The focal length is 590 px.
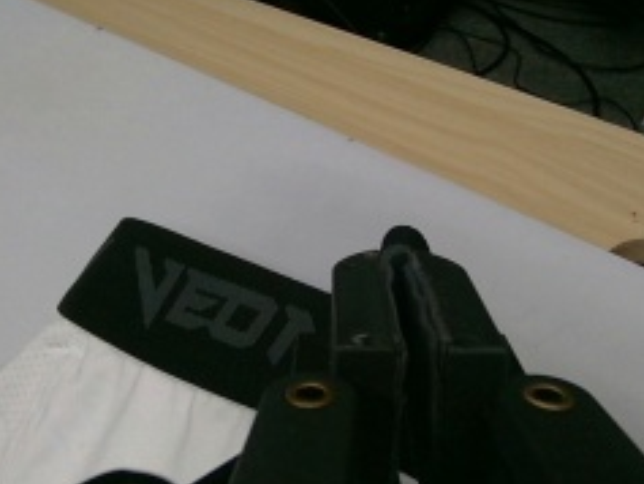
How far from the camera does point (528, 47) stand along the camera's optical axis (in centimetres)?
139.5

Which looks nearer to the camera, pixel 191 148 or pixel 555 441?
pixel 555 441

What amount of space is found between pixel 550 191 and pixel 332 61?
15.9 cm

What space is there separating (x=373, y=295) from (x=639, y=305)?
0.163 meters

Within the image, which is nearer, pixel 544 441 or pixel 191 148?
pixel 544 441

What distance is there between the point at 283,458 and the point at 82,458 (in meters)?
0.166

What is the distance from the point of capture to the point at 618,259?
0.226 meters

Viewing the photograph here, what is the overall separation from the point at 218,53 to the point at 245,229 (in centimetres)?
17.6

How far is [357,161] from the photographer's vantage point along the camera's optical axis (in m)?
0.277

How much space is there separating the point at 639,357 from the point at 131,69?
0.299 metres

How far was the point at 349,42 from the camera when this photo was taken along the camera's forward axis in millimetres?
377

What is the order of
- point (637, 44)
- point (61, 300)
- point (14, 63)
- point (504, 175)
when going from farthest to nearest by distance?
1. point (637, 44)
2. point (14, 63)
3. point (504, 175)
4. point (61, 300)

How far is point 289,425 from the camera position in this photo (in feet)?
0.214

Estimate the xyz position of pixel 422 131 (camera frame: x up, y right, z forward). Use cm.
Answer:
(5.9, 5.4, 31.6)

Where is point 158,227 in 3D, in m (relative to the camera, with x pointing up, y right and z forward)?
(0.006, -0.068, 0.247)

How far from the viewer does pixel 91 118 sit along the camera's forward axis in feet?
1.057

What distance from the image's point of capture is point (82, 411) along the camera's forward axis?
209 mm

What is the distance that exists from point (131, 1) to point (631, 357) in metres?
0.407

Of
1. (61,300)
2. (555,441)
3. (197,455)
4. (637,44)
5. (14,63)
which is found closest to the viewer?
(555,441)

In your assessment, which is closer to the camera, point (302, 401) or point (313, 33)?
point (302, 401)

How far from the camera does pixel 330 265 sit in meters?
0.241

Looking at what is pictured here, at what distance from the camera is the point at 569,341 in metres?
0.207

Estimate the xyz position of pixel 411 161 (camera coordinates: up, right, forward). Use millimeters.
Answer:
(41, 46, 304)
